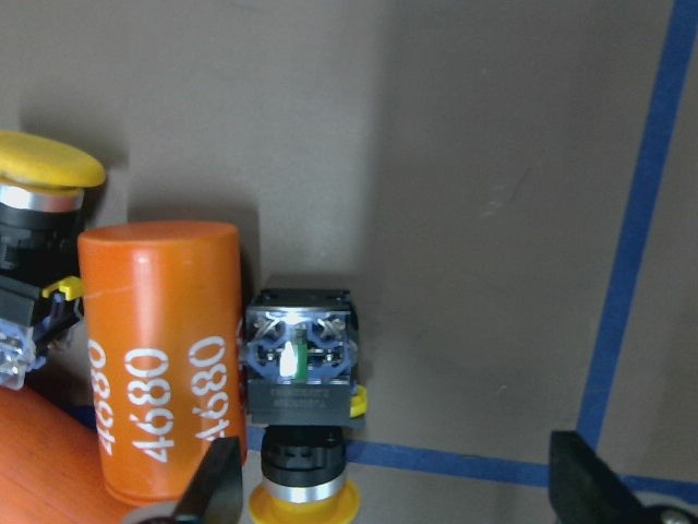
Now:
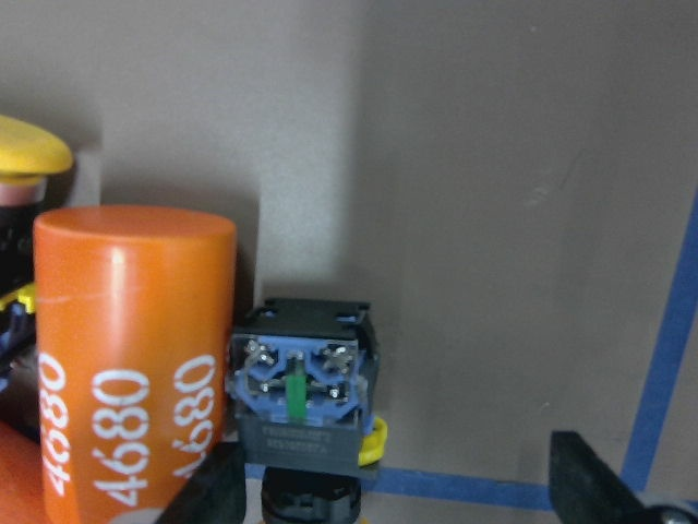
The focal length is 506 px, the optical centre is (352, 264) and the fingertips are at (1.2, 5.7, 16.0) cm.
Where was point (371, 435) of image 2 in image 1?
[356, 395]
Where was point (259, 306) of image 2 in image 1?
[261, 293]
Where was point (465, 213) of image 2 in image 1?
[431, 221]
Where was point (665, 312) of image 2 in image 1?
[604, 309]
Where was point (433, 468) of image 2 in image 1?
[407, 443]
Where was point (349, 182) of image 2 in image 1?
[333, 196]
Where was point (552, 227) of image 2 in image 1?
[505, 235]
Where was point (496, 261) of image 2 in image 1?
[459, 262]
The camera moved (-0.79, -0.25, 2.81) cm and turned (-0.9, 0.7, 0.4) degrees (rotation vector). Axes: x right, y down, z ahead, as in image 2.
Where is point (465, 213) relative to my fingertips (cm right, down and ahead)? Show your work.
Same point in image 1: (431, 221)
Lens distortion: small
Corrected for the turn = (431, 221) rotated by (0.9, -0.7, -0.4) degrees = (424, 213)
Disparity in x = 424 - 465 = -41 px
Pixels from centre = 424 - 352 = 72 px
Depth = (focal length · move right - pixels from centre · move ahead) / disparity = (506 · (-0.79) - 72 · 2.81) / (-41) = (-399.74 - 202.32) / (-41) = -602.06 / (-41) = 14.7 cm
Right of the camera = (x - centre x) · depth / focal length = (465 - 352) · 14.7 / 506 = 3.3 cm
Down from the camera = (y - centre y) · depth / focal length = (213 - 264) · 14.7 / 506 = -1.5 cm
From the fingertips = (right, down, depth) - fingertips = (3.3, -1.5, 14.7) - (1.2, 5.7, 16.0) = (2.1, -7.2, -1.3) cm
Would the fingertips close on that exact spot? no
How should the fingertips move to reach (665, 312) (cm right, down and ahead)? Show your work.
Same point in image 1: (604, 309)
Lens distortion: small
Corrected for the turn = (604, 309) rotated by (0.9, -0.7, -0.4) degrees = (596, 299)
Disparity in x = 596 - 665 = -69 px
Pixels from centre = 596 - 352 = 244 px
Depth = (focal length · move right - pixels from centre · move ahead) / disparity = (506 · (-0.79) - 244 · 2.81) / (-69) = (-399.74 - 685.64) / (-69) = -1085.38 / (-69) = 15.7 cm
Right of the camera = (x - centre x) · depth / focal length = (665 - 352) · 15.7 / 506 = 9.7 cm
Down from the camera = (y - centre y) · depth / focal length = (312 - 264) · 15.7 / 506 = 1.5 cm
From the fingertips = (right, down, depth) - fingertips = (9.7, 1.5, 15.7) - (1.2, 5.7, 16.0) = (8.5, -4.2, -0.3) cm
Would the fingertips close on that exact spot? no
